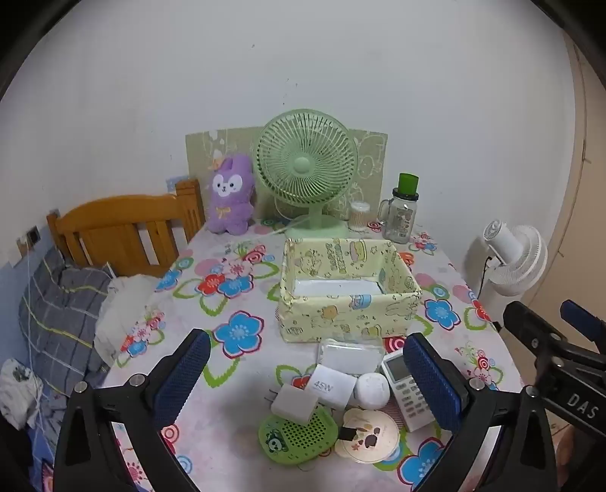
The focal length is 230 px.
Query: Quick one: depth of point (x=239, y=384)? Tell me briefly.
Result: It's roughly 28.2 centimetres from the lens.
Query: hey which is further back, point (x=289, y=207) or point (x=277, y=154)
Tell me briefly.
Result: Point (x=289, y=207) is further away.
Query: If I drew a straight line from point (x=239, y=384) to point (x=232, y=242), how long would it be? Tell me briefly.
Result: That's roughly 39.9 centimetres.
